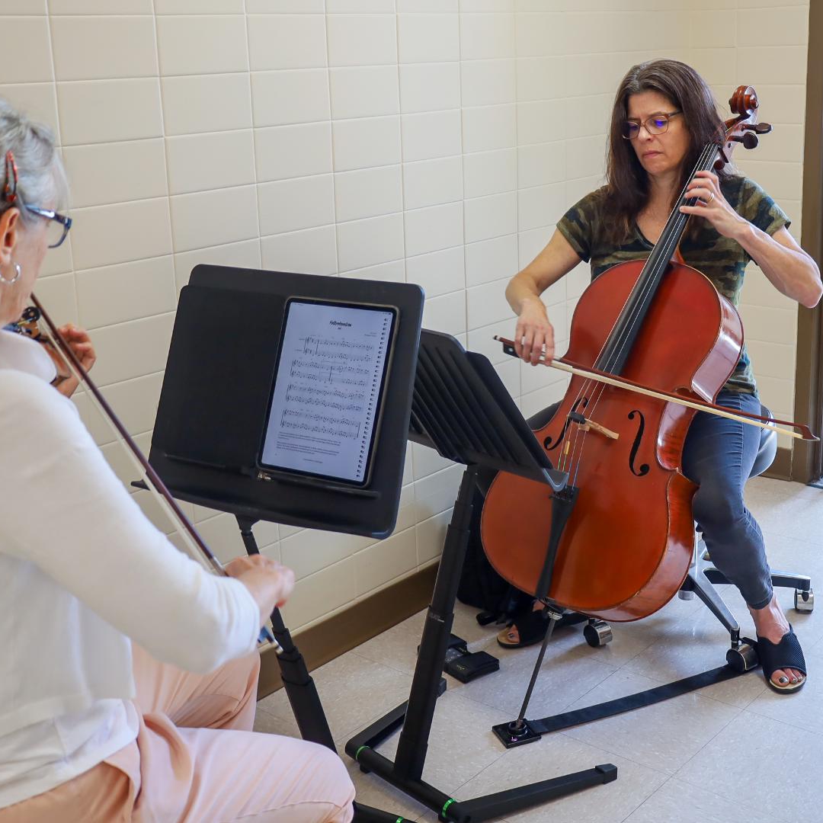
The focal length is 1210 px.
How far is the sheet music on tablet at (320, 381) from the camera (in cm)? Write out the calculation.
Opposite edges: (344, 303), (313, 477)
True size ≈ 25.2 cm
Size in pixels = √((344 - 313)² + (477 - 303)²) = 177 px
Distance = focal length × true size / size in pixels = 1210 × 25.2 / 177 = 172.3 cm
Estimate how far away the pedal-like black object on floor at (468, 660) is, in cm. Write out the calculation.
Opposite edges: (448, 643), (498, 670)
True size ≈ 11.8 cm
Size in pixels = √((498 - 448)² + (670 - 643)²) = 57 px
Distance = focal length × true size / size in pixels = 1210 × 11.8 / 57 = 250.5 cm
